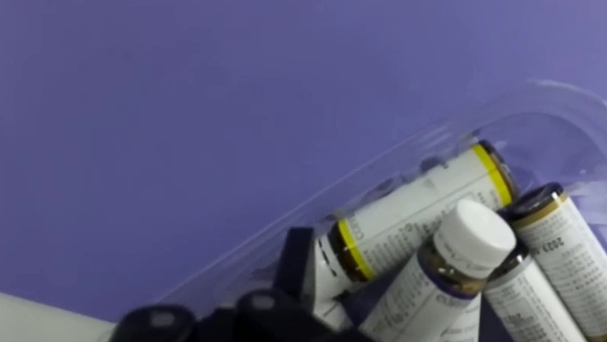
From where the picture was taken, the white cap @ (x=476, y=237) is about seventeen centimetres away.
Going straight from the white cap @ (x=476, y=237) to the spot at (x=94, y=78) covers eighteen centimetres.
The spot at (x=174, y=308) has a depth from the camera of eleven centimetres.
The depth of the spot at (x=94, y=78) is twenty-five centimetres.
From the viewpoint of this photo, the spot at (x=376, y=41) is twenty-four centimetres away.
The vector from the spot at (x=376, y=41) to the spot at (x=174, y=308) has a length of sixteen centimetres.
